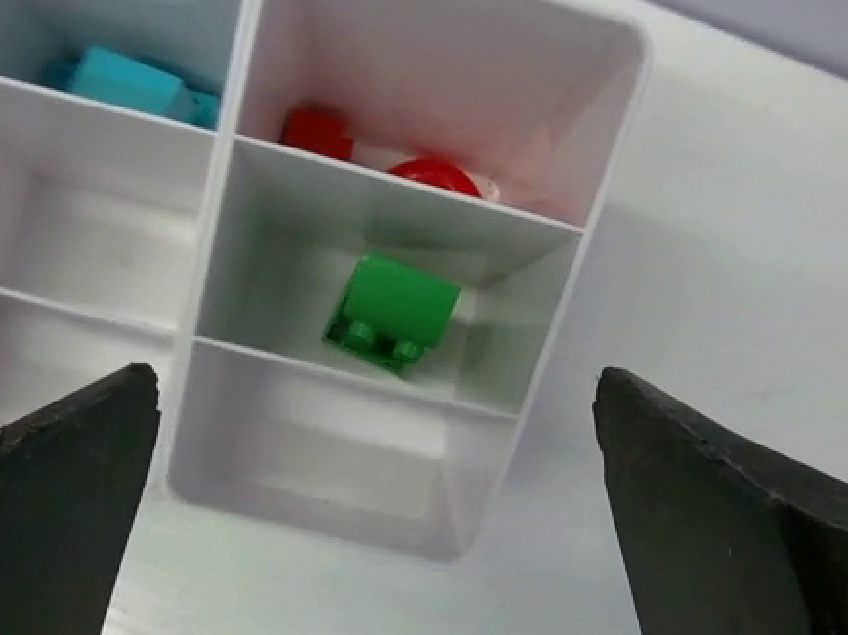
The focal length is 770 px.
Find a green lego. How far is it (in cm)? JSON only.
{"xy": [395, 309], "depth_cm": 23.8}
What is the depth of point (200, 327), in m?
0.209
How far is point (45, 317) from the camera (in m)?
0.291
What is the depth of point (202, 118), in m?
0.281
